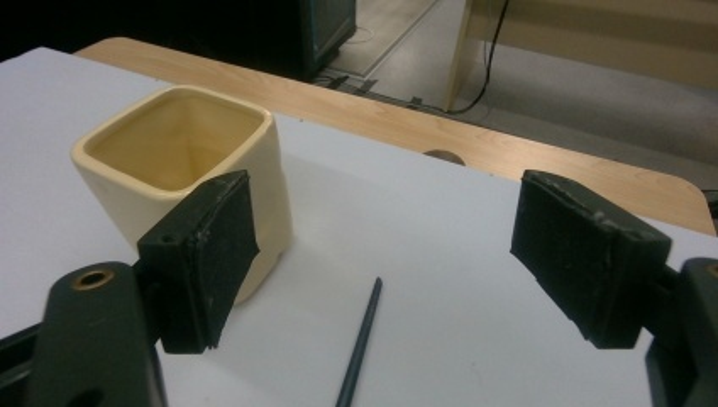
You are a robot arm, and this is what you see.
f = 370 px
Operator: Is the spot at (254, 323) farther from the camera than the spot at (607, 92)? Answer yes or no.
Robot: no
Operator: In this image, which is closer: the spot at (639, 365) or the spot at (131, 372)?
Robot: the spot at (131, 372)
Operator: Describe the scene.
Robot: Two dark gripper jaws are open above a white surface on a wooden table. A cream, square-rimmed container stands on the left, and a thin dark stick-like object lies near the middle. Behind the table are a grey floor, a dark cabinet-like object and a black cable.
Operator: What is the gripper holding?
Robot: The gripper isn't holding anything; its jaws are open.
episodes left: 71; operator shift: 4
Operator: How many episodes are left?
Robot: There are 71 episodes left.
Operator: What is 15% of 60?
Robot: 9
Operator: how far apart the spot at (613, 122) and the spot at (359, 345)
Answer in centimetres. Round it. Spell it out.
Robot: one hundred eighty-eight centimetres
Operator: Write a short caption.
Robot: An open gripper over a white tabletop with a cream container and a slim dark stick.
